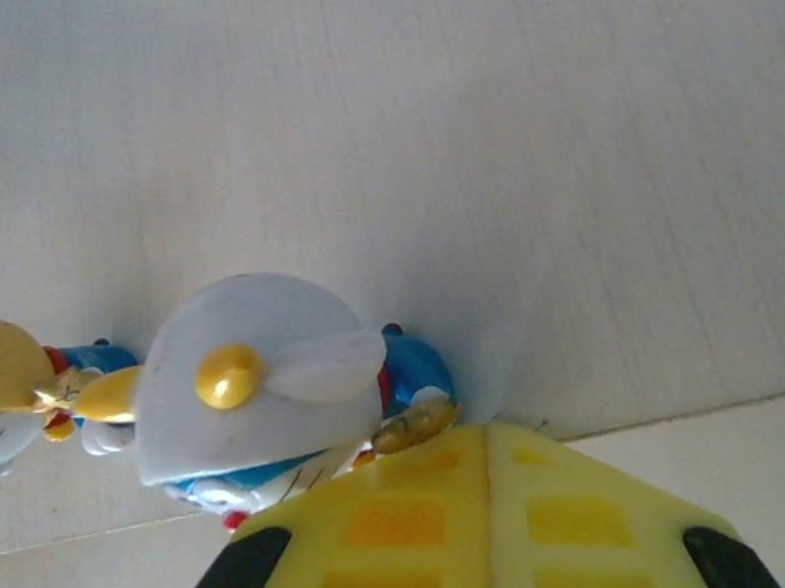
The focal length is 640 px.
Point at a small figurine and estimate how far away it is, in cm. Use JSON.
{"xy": [262, 389], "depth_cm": 7.4}
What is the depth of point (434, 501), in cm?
7.1
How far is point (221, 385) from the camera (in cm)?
7.2
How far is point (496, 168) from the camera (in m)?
0.098
